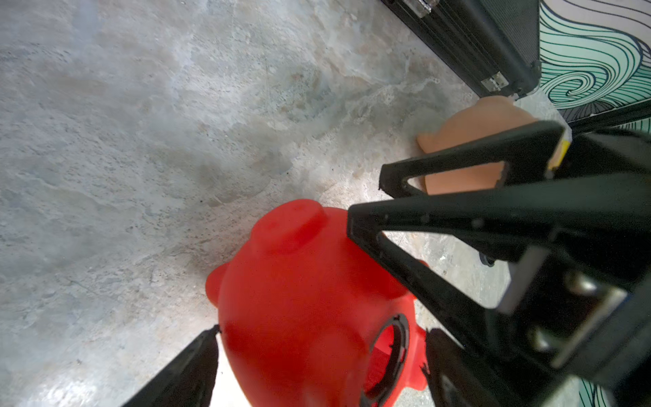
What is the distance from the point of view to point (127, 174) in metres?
0.141

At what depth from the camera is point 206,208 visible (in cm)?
16.0

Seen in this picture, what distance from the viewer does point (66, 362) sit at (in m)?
0.123

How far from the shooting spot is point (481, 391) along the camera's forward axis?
6.3 centimetres

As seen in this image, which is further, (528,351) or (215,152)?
(215,152)

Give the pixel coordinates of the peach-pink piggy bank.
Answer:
(472,130)

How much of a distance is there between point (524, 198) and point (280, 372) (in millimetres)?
93

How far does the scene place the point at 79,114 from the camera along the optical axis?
0.132 m

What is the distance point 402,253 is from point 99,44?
0.206 metres

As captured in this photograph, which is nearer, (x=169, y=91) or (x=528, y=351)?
(x=528, y=351)

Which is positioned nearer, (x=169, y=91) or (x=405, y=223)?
(x=405, y=223)

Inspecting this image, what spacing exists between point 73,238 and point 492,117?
322 mm

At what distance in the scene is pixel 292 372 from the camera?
8.2cm

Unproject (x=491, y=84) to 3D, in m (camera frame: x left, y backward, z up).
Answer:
(-0.251, -0.334, 0.170)

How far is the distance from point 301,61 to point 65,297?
224 millimetres

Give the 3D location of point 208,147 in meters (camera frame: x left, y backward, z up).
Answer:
(0.080, -0.164, 0.041)

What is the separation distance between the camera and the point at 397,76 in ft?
0.881

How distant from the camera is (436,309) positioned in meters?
0.082
